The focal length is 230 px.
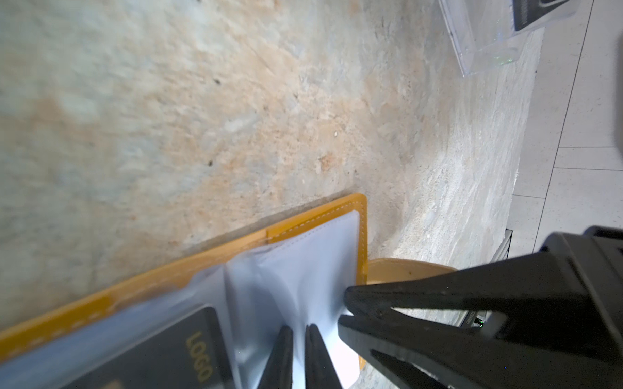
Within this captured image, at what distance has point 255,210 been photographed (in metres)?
0.075

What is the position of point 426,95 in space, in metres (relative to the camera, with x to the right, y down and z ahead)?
(0.072, -0.058, 0.151)

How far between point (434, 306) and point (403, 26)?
0.412 feet

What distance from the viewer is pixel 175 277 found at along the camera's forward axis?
0.195ft

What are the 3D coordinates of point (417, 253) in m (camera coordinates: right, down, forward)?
(0.084, 0.045, 0.185)

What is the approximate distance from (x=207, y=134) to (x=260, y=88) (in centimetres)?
2.2

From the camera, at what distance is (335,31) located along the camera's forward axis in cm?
8.9

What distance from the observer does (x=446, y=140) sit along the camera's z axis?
0.187 meters

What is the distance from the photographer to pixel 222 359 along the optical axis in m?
0.073

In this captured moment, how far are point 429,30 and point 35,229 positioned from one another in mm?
183

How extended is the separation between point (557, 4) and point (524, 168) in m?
0.442

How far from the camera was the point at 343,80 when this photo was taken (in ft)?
0.314

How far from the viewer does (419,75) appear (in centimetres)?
14.0

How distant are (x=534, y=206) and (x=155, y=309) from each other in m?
0.673

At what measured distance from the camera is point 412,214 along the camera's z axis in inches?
6.47

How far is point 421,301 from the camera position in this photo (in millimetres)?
97

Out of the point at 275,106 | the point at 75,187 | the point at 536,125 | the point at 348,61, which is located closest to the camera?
the point at 75,187

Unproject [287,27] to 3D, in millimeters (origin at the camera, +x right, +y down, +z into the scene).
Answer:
(-8, -50, 75)

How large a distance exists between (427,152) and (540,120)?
0.464 meters

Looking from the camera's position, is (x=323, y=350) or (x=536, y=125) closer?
(x=323, y=350)

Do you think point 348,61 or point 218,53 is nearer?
point 218,53

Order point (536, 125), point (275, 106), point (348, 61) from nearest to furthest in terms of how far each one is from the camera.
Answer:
1. point (275, 106)
2. point (348, 61)
3. point (536, 125)

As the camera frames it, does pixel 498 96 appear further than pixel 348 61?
Yes
